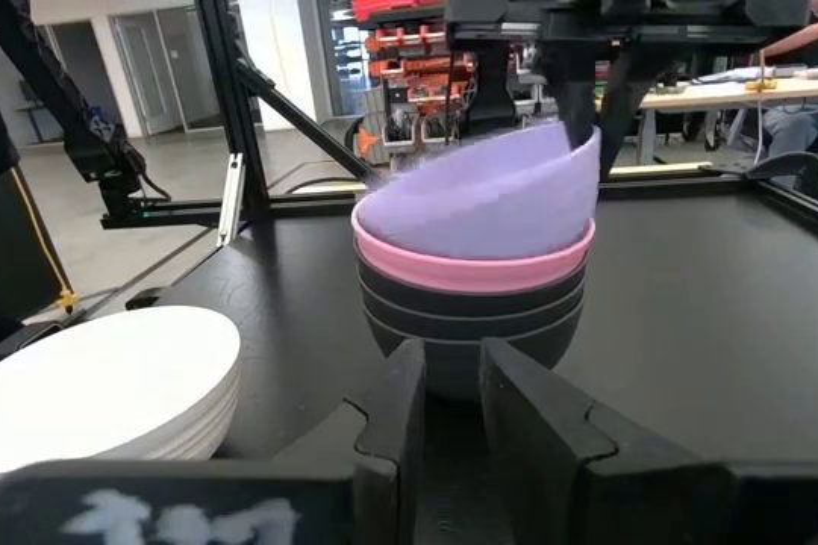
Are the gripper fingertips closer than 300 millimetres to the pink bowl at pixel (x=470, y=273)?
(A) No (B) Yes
(B) Yes
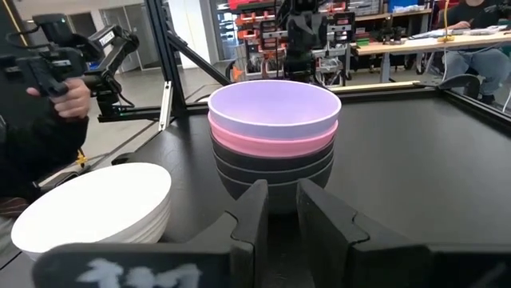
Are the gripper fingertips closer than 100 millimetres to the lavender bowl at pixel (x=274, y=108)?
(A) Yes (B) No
(B) No
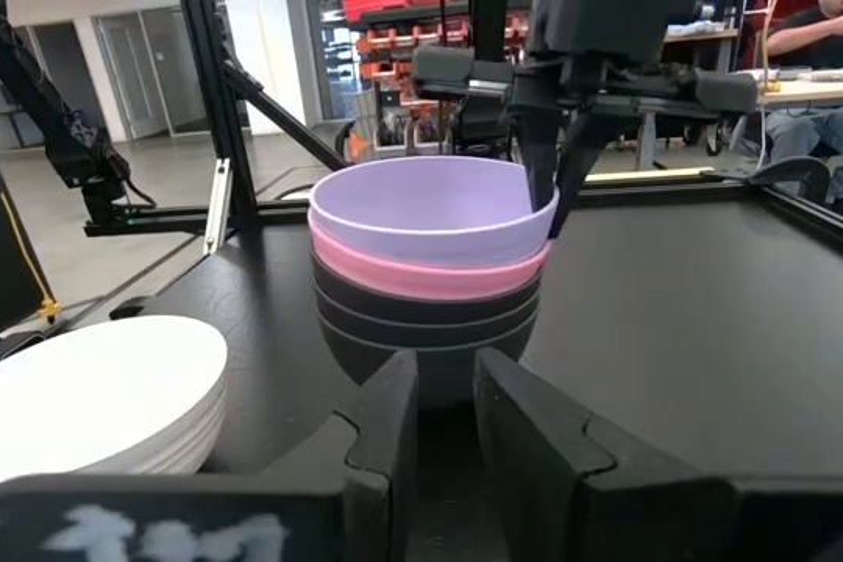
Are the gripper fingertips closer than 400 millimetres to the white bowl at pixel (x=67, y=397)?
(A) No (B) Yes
(B) Yes
